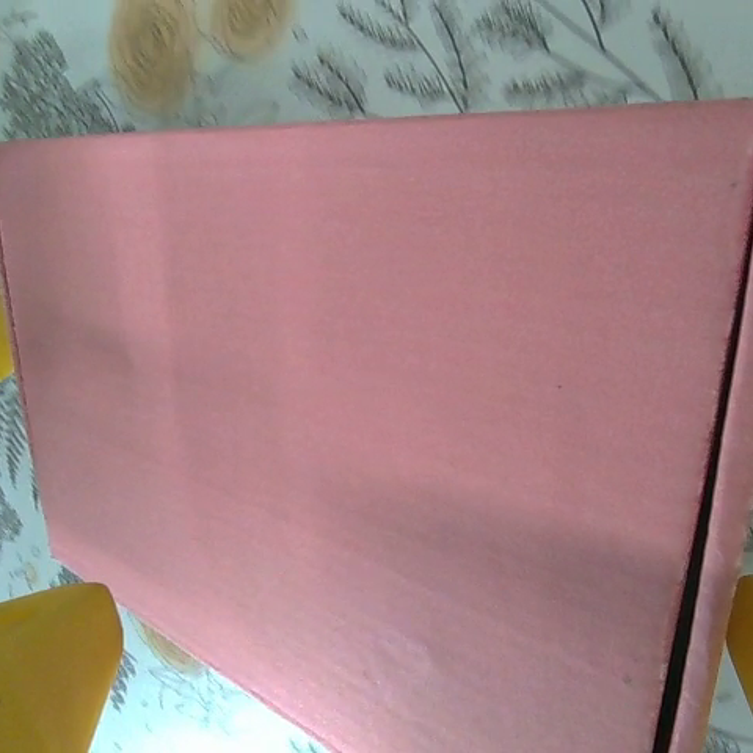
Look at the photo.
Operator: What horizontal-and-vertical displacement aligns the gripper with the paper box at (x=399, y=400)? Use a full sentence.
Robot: You point straight at the paper box after moving 0.4 cm left and 2.6 cm up.
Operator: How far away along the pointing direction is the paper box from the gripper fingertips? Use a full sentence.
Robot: Along the tool axis, the paper box sits beyond the tool tip by 2.0 cm.
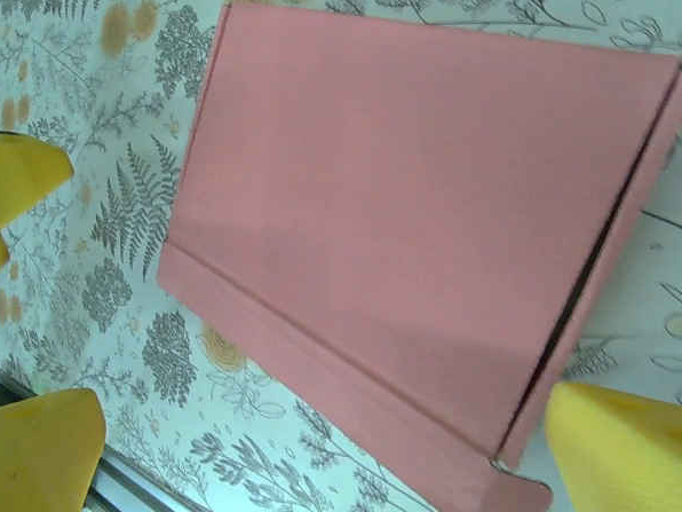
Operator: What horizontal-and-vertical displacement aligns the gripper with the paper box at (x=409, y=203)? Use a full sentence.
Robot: You point straight at the paper box after moving 3.2 cm right and 1.4 cm up.
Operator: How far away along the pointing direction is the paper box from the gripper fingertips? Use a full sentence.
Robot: Along the tool axis, the paper box sits beyond the tool tip by 8.2 cm.
